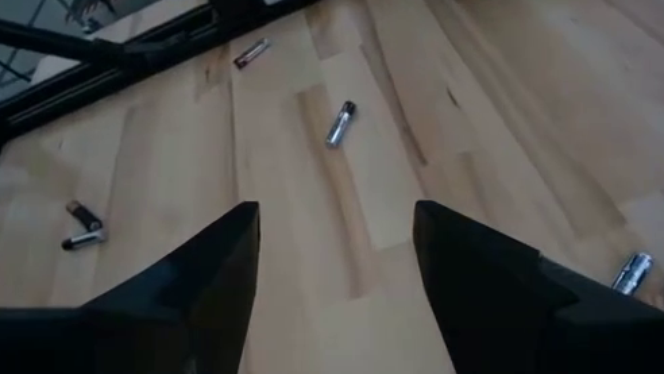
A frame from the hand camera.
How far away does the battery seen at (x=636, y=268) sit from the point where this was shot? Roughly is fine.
22 cm

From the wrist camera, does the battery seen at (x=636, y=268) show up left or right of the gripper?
right

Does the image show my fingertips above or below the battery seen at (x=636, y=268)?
above

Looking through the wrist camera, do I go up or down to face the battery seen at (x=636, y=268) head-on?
down

